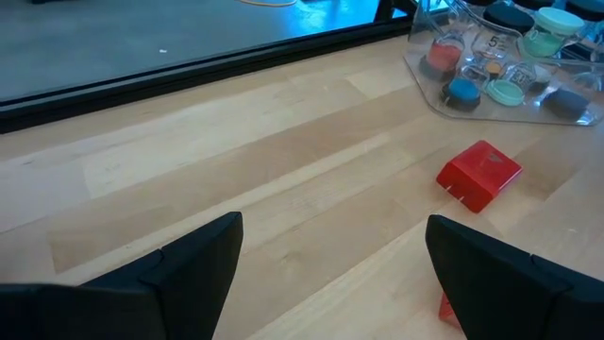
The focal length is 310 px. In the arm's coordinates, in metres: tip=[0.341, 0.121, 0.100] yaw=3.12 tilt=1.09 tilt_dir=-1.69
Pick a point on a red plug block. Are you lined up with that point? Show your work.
Red plug block: at (475, 176)
Where the gripper would land, going straight down: (290, 318)
Error right in the image ~ 0.148 m
Error up in the image ~ 0.110 m
Image right, in the arm's axes = (cos(yaw), sin(yaw)) = (cos(3.12), sin(3.12)) = (-1.000, 0.022)
Image up, in the arm's axes = (-sin(yaw), cos(yaw)) = (-0.022, -1.000)
Move = error right * image right + error up * image up = 0.148 * (-1.000, 0.022) + 0.110 * (-0.022, -1.000) = (-0.150, -0.107) m
Goal = tip + move = (0.341, 0.121) + (-0.150, -0.107) = (0.191, 0.014) m
Distance to move = sqrt((-0.150)**2 + (-0.107)**2) = 0.184 m
Lined up (within 0.02 m)? 0.184 >= 0.02, so no
